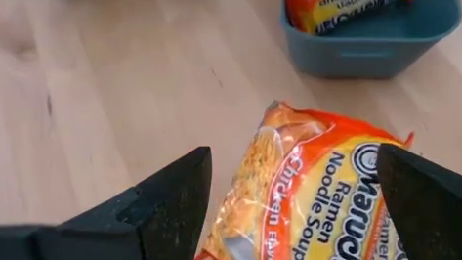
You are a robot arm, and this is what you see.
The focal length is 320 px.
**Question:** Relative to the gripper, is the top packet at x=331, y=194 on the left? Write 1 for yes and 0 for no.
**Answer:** 0

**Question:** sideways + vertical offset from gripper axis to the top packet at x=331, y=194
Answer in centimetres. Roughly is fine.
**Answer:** It's 3 cm right and 6 cm down in the gripper's frame.

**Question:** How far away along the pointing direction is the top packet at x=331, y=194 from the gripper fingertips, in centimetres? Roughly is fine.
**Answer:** 7 cm ahead.

